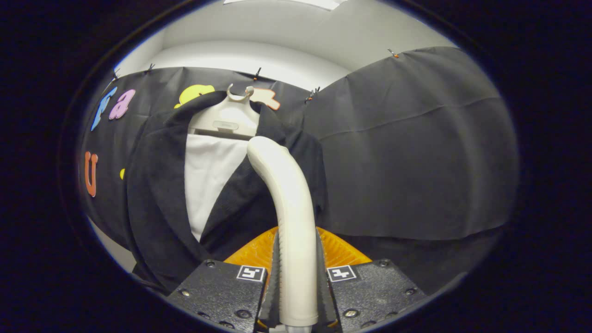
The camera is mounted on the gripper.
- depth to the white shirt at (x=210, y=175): 0.191m
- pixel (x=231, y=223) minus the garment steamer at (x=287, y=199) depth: 0.070m
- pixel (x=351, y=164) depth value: 0.444m
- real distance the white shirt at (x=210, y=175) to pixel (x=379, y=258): 0.467m
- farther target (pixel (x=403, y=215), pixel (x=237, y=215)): pixel (x=403, y=215)
